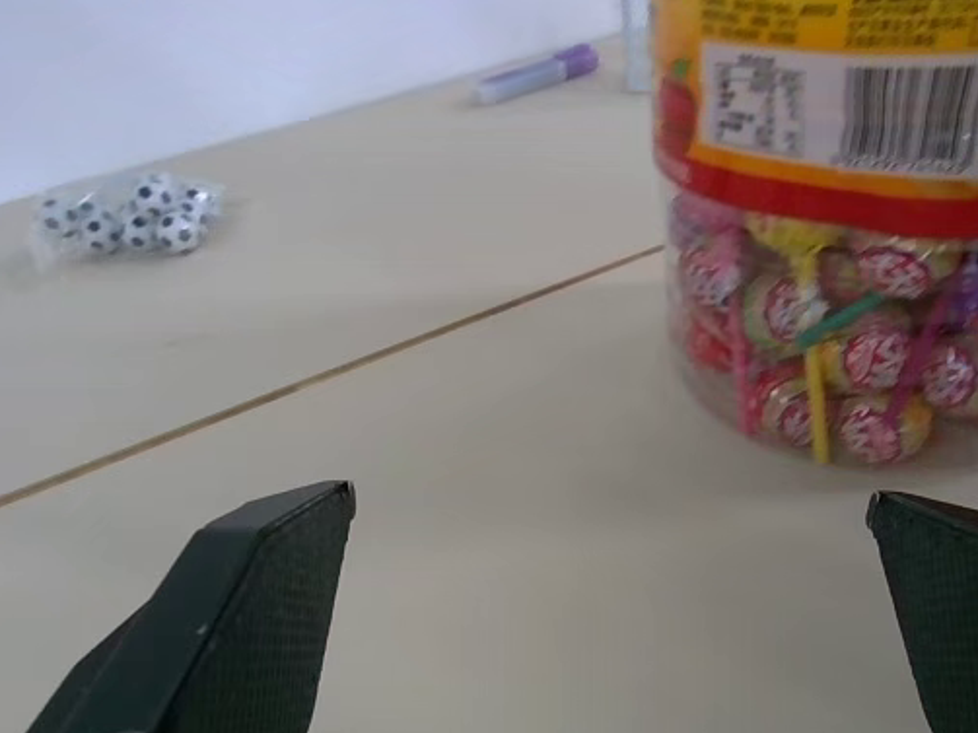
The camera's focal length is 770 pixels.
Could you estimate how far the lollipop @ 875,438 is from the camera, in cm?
21.5

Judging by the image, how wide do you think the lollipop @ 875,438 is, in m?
0.024

